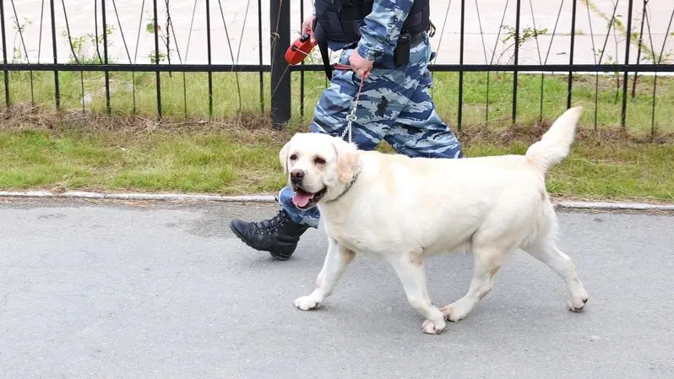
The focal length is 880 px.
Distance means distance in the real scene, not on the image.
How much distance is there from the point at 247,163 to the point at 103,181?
1.07 meters

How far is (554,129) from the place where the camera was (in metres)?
3.98

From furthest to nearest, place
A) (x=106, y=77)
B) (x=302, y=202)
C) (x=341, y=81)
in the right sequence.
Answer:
(x=106, y=77) → (x=341, y=81) → (x=302, y=202)

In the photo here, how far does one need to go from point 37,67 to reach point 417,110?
3823 mm

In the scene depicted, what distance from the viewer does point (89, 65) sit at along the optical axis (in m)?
7.20

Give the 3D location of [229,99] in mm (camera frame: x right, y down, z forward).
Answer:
(-915, -768, 7512)

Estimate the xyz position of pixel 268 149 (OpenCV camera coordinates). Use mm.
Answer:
(-534, -308, 6867)

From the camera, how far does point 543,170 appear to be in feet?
13.0

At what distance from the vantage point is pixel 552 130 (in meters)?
3.99

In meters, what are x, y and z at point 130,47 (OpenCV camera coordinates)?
(-2.63, -1.81, 11.28)

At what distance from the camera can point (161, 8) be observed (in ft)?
44.4

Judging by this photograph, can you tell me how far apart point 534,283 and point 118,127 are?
410cm

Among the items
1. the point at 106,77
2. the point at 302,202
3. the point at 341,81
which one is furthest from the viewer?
the point at 106,77

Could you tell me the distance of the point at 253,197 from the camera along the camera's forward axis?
232 inches

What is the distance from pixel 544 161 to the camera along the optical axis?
13.0 ft

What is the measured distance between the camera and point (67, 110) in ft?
24.2

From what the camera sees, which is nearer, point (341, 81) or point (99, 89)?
point (341, 81)

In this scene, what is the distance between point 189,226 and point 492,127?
118 inches

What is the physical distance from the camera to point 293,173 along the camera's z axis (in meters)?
3.59

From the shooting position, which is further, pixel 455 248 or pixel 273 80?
pixel 273 80

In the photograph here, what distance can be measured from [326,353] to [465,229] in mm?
806

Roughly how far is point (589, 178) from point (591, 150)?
0.67 metres

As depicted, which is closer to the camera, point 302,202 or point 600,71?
point 302,202
